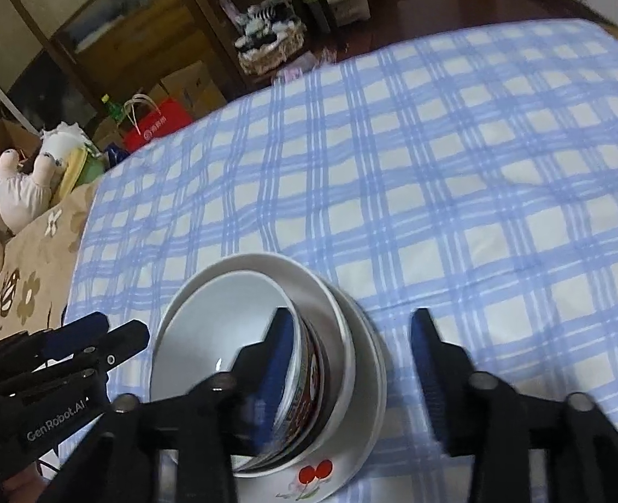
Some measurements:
Work out how far the red bag @ column 157, row 122 is from the camera's viewpoint. [millimetres] Answer in JSON. Answer: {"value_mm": 963}
Tell me the distance from the viewpoint to point column 325, row 44. [millimetres] Answer in JSON. Answer: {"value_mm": 1247}
Is the basket @ column 271, row 48 out past 2100 millimetres from the camera? Answer in JSON. Answer: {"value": false}
